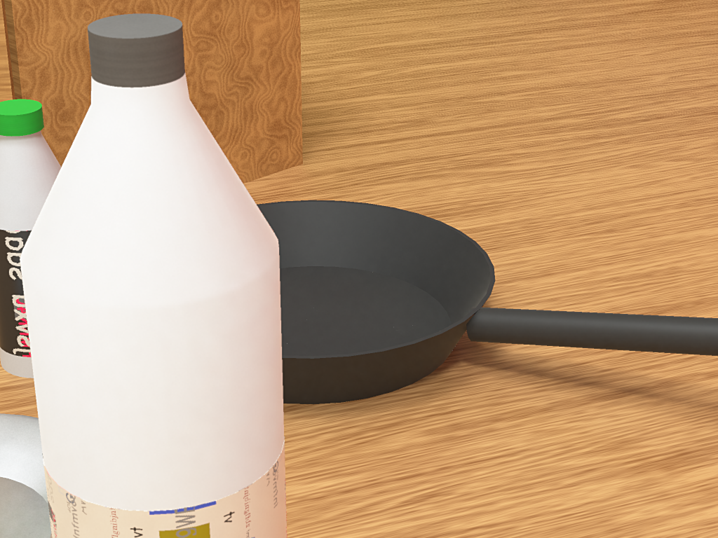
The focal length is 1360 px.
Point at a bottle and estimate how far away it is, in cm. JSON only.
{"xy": [154, 314], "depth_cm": 43.1}
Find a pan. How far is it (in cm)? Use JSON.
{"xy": [411, 295], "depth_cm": 95.0}
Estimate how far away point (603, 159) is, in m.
1.206
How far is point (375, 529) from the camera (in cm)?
71.1
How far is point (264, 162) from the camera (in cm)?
116.3
